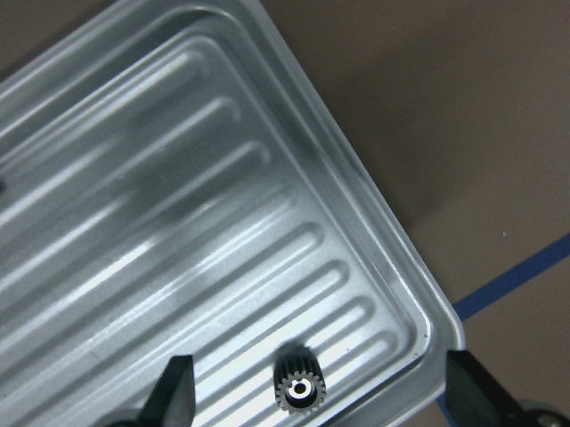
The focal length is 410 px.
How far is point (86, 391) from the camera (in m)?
0.174
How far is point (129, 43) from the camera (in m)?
0.152
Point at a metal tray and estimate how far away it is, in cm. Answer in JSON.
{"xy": [192, 209], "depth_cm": 16.6}
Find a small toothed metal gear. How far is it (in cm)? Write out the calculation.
Position in the image: (297, 375)
Edges: (274, 380), (322, 378)
Apparent span = √((322 − 274)² + (380 − 378)²) = 48 px
Real span ≈ 2.0 cm
Distance from the camera = focal length × real span ÷ apparent span = 410 × 2.0 ÷ 48 = 17.1 cm
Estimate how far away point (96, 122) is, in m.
0.156
